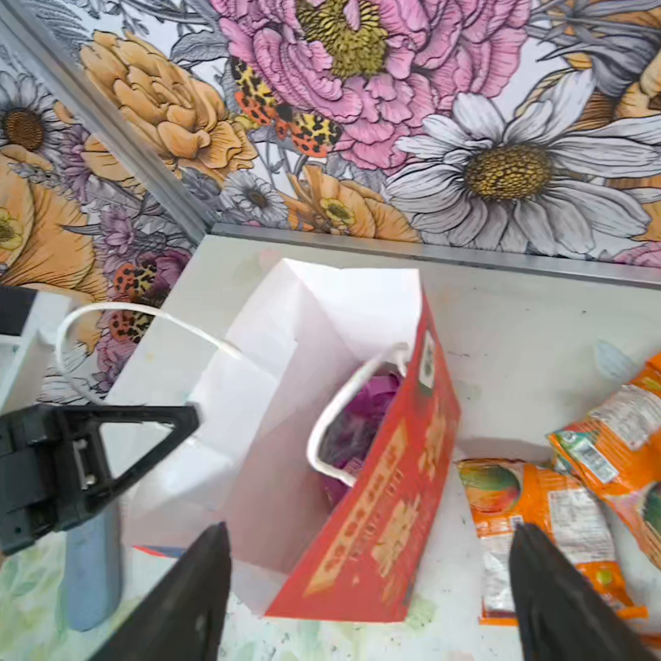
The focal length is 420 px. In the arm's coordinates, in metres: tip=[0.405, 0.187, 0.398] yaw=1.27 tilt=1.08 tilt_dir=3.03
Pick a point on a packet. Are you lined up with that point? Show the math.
Packet: pixel (650, 451)
Where the gripper would land if lowered straight down: (501, 589)
Gap right in the image ≈ 0.148 m
Gap up in the image ≈ 0.092 m
Image right, in the arm's axes = (cos(yaw), sin(yaw)) = (cos(1.27), sin(1.27)) = (0.296, 0.955)
Image up, in the arm's axes = (-sin(yaw), cos(yaw)) = (-0.955, 0.296)
Move = gap right · image right + gap up · image up = 0.148 · (0.296, 0.955) + 0.092 · (-0.955, 0.296) = (-0.044, 0.169) m
Target = tip + move = (0.405, 0.187) + (-0.044, 0.169) = (0.361, 0.356) m
Distance to move = √((-0.044)² + 0.169²) = 0.175 m
Lined up (within 0.02 m)? 0.175 ≥ 0.02, so no
